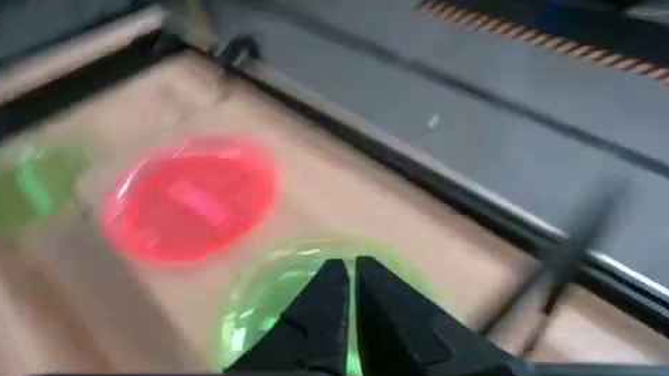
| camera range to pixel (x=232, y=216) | 41cm |
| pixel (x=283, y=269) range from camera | 36cm |
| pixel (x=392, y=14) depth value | 257cm |
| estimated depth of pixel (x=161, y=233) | 39cm |
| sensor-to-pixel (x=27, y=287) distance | 41cm |
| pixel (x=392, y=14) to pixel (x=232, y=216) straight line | 241cm |
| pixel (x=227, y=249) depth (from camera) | 38cm |
